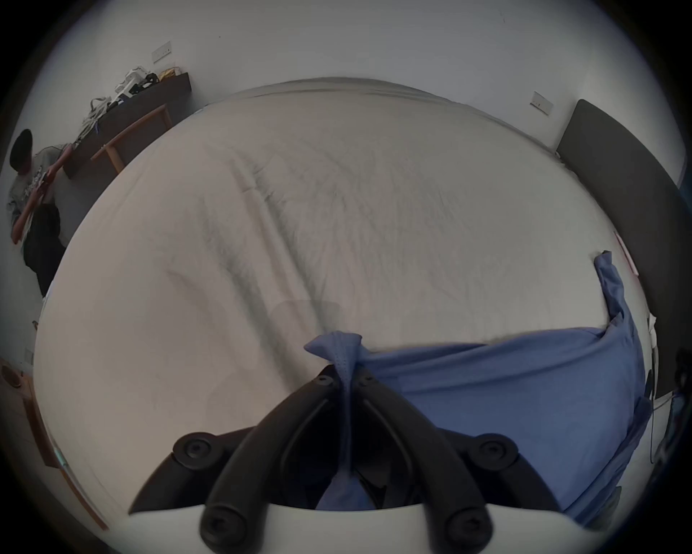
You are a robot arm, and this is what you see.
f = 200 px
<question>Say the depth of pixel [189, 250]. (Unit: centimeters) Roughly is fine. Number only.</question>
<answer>16</answer>
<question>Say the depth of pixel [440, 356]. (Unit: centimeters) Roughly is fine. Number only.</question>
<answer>13</answer>
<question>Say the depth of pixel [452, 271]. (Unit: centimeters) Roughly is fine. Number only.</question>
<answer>16</answer>
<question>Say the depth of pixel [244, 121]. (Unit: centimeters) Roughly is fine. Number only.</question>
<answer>34</answer>
